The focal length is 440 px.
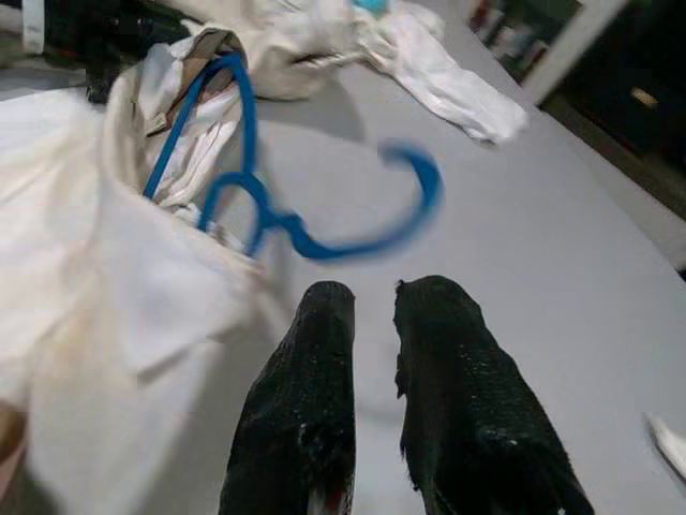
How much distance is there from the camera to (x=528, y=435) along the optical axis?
0.187ft

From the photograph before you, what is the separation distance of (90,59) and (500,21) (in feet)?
4.27

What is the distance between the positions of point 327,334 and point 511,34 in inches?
56.95

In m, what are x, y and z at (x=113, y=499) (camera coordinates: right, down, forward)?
(-0.092, 0.102, 0.177)

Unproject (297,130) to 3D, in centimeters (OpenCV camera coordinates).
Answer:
(-3.9, -11.3, 40.7)

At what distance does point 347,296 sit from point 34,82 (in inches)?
12.92

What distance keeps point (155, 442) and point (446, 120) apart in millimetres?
510

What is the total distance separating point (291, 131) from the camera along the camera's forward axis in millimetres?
401

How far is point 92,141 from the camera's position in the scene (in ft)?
0.95

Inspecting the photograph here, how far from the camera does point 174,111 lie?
29.2 cm

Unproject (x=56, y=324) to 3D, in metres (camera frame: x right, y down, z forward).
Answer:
(-0.137, 0.036, 0.210)

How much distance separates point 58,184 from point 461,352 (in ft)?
0.90

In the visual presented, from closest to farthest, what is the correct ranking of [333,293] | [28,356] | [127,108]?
[333,293]
[28,356]
[127,108]

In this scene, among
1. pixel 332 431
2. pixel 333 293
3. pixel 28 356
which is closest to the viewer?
pixel 332 431

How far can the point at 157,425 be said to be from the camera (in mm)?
201

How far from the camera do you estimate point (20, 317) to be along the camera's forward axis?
0.673 ft

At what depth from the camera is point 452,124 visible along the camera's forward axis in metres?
0.57

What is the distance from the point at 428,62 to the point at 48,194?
1.623 feet

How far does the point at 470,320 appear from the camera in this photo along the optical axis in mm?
77

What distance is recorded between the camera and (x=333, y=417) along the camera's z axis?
60 mm

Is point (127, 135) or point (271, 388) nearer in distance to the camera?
point (271, 388)

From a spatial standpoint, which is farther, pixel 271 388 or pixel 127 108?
pixel 127 108
